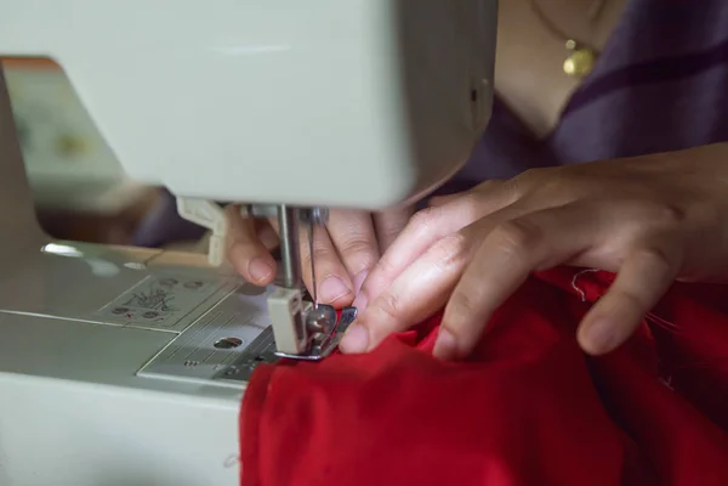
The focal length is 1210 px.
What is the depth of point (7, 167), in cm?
48.0
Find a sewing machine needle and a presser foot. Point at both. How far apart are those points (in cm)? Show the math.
Sewing machine needle: at (312, 265), depth ≈ 39.3 cm
Presser foot: at (323, 332), depth ≈ 38.7 cm
Difference across the image ≈ 2.2 cm
Depth difference = 39.3 − 38.7 = 0.6 cm
Total distance = √(difference across the image² + depth difference²) = √(2.2² + 0.6²) = 2.3 cm
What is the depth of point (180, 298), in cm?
44.1
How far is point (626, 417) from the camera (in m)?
0.360
